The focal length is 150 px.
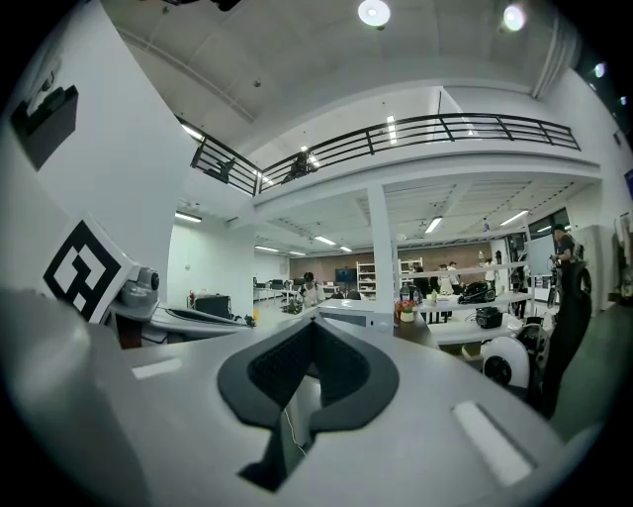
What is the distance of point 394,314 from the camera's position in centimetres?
130.0

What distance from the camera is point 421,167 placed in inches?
59.10

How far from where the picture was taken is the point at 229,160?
2858 mm

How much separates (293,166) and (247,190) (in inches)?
46.04

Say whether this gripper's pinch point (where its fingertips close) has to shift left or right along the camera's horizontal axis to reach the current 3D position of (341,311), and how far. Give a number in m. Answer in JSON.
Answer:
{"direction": "right", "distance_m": 0.147}

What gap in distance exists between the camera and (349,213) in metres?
3.342

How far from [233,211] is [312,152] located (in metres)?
1.946

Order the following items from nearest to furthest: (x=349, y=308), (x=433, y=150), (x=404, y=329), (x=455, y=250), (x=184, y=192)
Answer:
(x=349, y=308), (x=404, y=329), (x=433, y=150), (x=184, y=192), (x=455, y=250)

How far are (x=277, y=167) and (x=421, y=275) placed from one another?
11.337 ft

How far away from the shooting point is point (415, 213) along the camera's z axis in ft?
10.255

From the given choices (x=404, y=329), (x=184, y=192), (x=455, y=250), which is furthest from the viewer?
(x=455, y=250)

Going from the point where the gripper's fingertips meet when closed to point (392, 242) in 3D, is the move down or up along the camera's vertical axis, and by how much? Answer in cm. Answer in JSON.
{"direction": "up", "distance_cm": 16.0}

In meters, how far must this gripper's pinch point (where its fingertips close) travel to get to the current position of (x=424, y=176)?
2.150

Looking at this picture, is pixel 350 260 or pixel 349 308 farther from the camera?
pixel 350 260

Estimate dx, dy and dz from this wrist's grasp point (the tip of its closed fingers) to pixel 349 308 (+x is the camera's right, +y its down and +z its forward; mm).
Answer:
(190, 256, 662)

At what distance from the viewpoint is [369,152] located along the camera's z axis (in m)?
2.073

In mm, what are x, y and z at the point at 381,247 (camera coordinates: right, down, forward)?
(773, -48, 1681)

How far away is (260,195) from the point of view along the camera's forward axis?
2.803 metres

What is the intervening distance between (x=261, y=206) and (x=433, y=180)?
2.925 m

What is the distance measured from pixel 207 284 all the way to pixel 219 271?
435 millimetres

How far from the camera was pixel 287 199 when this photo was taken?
252.9cm

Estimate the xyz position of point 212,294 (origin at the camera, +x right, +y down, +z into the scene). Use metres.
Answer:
(-2.402, 1.011, 3.015)

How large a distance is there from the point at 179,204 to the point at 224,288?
2207 mm

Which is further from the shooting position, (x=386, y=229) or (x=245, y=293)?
(x=245, y=293)

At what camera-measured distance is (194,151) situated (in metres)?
0.765

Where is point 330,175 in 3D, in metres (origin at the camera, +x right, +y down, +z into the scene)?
(0.220, -1.089, 2.029)

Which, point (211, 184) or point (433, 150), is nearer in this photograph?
point (433, 150)
